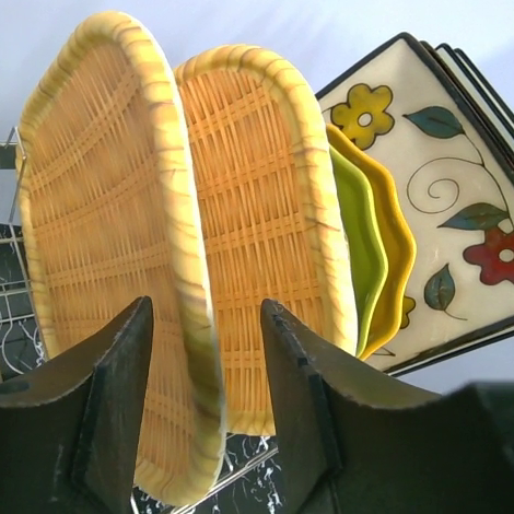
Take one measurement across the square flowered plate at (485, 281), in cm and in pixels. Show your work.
Actual size ≈ 21.2 cm
Opposite edges: (416, 41), (475, 345)
Size in the image = √((475 − 416)² + (345 − 41)²) = 310 px
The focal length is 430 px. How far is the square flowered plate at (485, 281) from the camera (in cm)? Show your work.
Distance from the camera = focal length × actual size ÷ size in the image = 430 × 21.2 ÷ 310 = 29.4 cm
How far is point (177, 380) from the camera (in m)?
0.157
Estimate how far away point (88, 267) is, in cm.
23.9
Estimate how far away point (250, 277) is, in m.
0.220
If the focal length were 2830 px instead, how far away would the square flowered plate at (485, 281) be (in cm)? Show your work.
Distance from the camera = focal length × actual size ÷ size in the image = 2830 × 21.2 ÷ 310 = 193.5 cm
